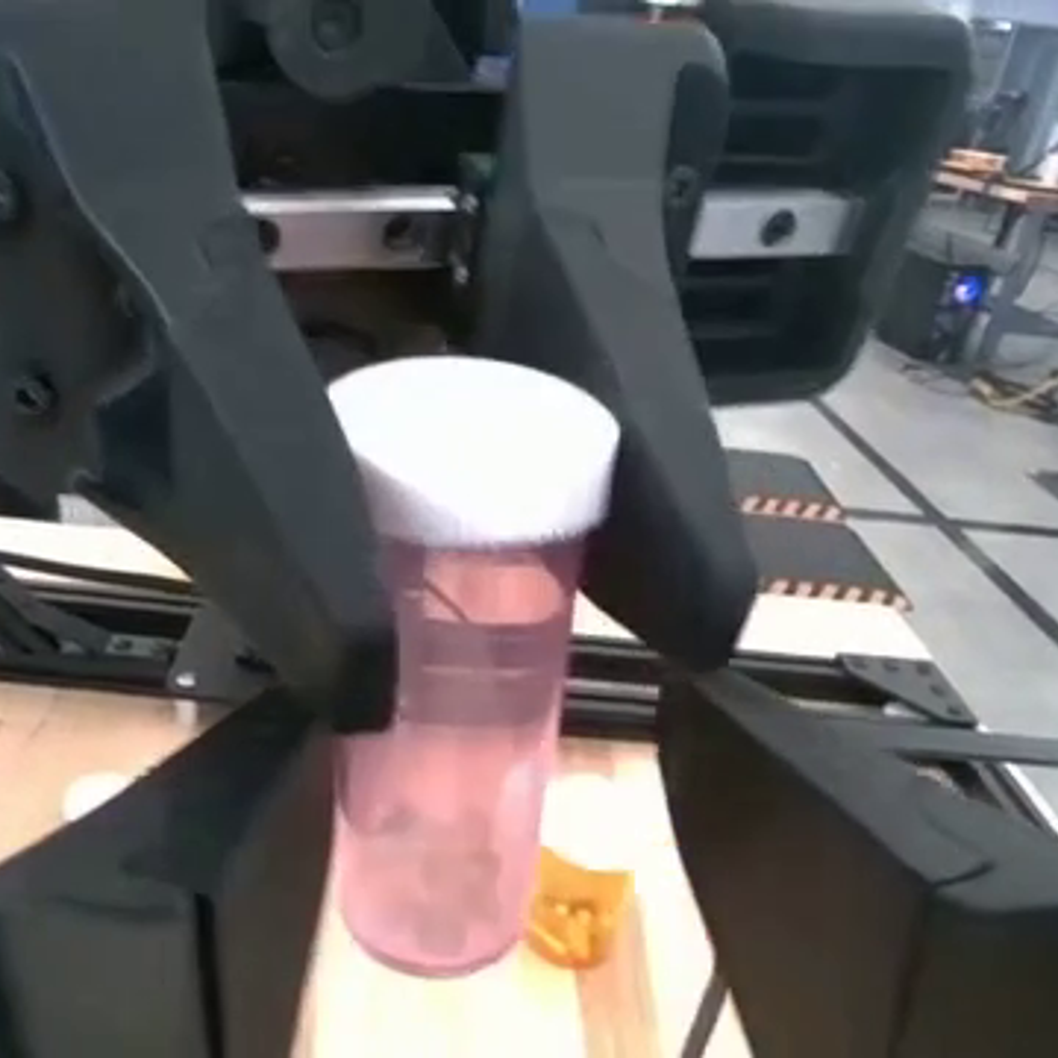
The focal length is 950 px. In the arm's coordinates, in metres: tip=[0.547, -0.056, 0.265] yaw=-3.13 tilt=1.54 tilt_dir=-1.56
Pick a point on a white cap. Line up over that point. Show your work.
White cap: at (474, 456)
Going straight down, the gripper lands at: (504, 693)
Gap right in the picture ≈ -0.008 m
Gap up in the picture ≈ -0.020 m (as if seen from straight overhead; perspective puts the point's pixel above the landing spot)
Picture right, in the arm's axes = (cos(yaw), sin(yaw)) = (cos(-3.13), sin(-3.13)) = (-1.000, -0.012)
Picture up, in the arm's axes = (-sin(yaw), cos(yaw)) = (0.012, -1.000)
Move = gap right · picture right + gap up · picture up = -0.008 · (-1.000, -0.012) + (-0.020) · (0.012, -1.000) = (0.008, 0.020) m
New position = tip + move = (0.547, -0.056) + (0.008, 0.020) = (0.555, -0.036) m
Length of the move = √(0.008² + 0.020²) = 0.022 m
Lined up before the move (within 0.02 m)? 0.022 ≥ 0.02, so no
